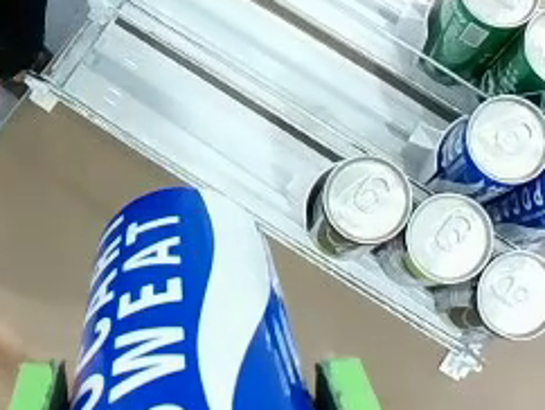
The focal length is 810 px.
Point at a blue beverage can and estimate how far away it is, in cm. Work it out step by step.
Position in the image: (496, 147)
Edges: (467, 116), (506, 192)
Span in pixels = √((506 − 467)² + (192 − 116)²) = 85 px
Actual span ≈ 4.9 cm
Distance = focal length × actual span / span in pixels = 810 × 4.9 / 85 = 46.7 cm
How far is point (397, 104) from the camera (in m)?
0.59
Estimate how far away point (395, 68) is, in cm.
59.3
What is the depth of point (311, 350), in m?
0.56
